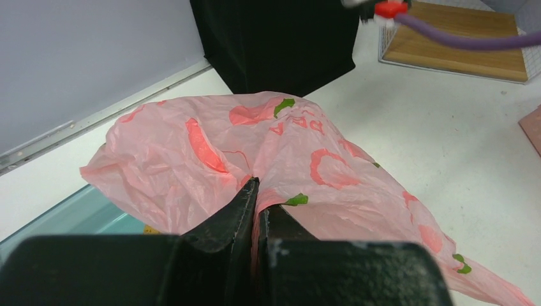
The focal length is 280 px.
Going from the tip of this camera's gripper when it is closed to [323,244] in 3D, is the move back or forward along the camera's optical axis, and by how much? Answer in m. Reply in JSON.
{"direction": "back", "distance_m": 0.116}

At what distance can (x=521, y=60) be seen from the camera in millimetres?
570

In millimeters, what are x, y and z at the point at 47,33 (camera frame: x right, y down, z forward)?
(-316, -175, 389)

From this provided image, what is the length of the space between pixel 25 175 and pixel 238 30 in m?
0.46

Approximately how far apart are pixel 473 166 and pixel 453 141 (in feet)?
0.18

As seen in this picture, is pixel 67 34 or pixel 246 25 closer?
pixel 246 25

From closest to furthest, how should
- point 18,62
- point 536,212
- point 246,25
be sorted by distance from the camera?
1. point 246,25
2. point 18,62
3. point 536,212

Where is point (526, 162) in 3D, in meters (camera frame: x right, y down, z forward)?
(0.466, 0.012, 0.495)

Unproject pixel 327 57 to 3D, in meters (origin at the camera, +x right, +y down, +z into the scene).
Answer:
(0.109, -0.185, 0.512)

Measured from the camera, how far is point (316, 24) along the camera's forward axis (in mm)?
426

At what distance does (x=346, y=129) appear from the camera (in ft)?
1.71

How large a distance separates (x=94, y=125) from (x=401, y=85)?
61.6 cm

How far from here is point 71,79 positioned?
46.1 centimetres

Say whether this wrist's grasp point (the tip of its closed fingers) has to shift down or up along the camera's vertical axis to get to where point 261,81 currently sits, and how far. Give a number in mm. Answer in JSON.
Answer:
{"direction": "up", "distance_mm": 138}

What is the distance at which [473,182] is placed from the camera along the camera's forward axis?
0.48m

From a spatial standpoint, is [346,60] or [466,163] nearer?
[466,163]

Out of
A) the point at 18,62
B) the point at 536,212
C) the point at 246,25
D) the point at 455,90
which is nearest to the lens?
the point at 246,25

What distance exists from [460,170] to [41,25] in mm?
698

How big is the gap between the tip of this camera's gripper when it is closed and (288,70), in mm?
363

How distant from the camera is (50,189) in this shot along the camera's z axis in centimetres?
47.4

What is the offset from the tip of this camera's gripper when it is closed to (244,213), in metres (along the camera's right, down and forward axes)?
(-0.004, 0.003, -0.051)

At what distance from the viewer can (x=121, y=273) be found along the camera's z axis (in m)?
0.03

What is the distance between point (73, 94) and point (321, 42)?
0.45 m

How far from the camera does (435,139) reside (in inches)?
20.22

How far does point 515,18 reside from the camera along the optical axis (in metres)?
0.62

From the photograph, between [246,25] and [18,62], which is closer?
[246,25]

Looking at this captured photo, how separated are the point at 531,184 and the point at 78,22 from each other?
0.79m
